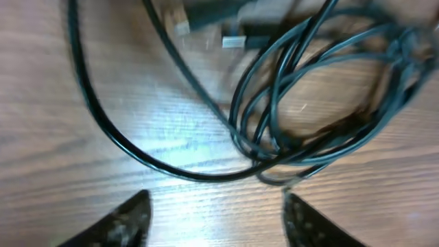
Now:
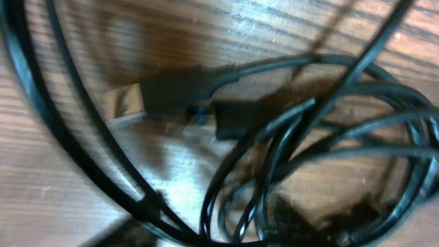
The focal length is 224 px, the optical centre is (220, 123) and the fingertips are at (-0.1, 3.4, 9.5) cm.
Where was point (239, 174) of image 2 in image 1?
[257, 83]
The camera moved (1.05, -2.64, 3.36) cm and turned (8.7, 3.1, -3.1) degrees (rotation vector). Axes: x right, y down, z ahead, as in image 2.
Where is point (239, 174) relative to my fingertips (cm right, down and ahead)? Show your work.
In image 1: (257, 83)
Lens distortion: small
Without the rotation = (257, 83) rotated by (-8.7, -3.1, 3.1) degrees = (245, 119)
Parallax in y = 119 - 174 = -55 px
Pixels from centre = 119 - 123 = -4 px
Depth = (focal length · move down - pixels from centre · move ahead) / parallax = (224 · (-2.64) - (-4) · 3.36) / (-55) = (-591.36 - (-13.44)) / (-55) = -577.92 / (-55) = 10.5 cm
Right of the camera = (x - centre x) · depth / focal length = (239 - 220) · 10.5 / 224 = 0.9 cm
Down from the camera = (y - centre y) · depth / focal length = (174 - 123) · 10.5 / 224 = 2.4 cm
Offset = (right, down, depth) - fingertips = (0.9, 2.4, 10.5) - (-0.1, 3.4, 9.5) = (1.0, -1.0, 1.0) cm
Between the fingers? maybe
